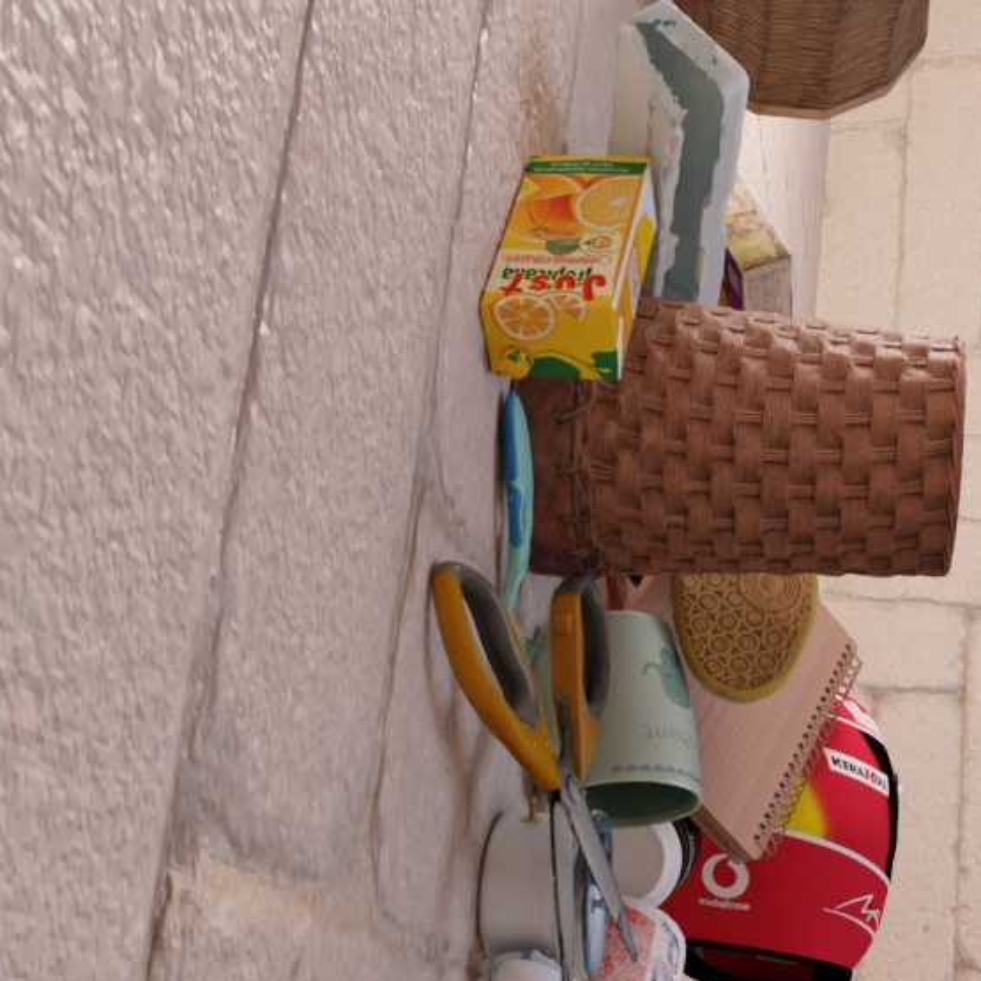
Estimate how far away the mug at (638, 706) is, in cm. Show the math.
Edge pixels: (626, 609), (641, 828)
Real size across the line of sight ≈ 11.8 cm
Size in the image = √((641 − 626)² + (828 − 609)²) = 220 px
Focal length ≈ 1620 px
Depth = focal length × real size ÷ size in the image = 1620 × 11.8 ÷ 220 = 86.9 cm
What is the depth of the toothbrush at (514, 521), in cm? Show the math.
Edge pixels: (516, 392), (514, 624)
Real size across the line of sight ≈ 10.9 cm
Size in the image = √((516 − 514)² + (624 − 392)²) = 232 px
Depth = focal length × real size ÷ size in the image = 1620 × 10.9 ÷ 232 = 76.1 cm
